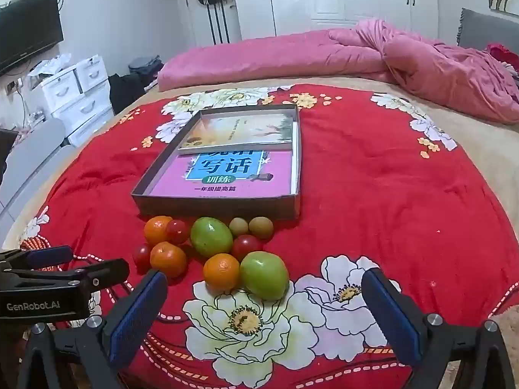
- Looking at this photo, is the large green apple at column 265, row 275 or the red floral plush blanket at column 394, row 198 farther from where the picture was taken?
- The red floral plush blanket.
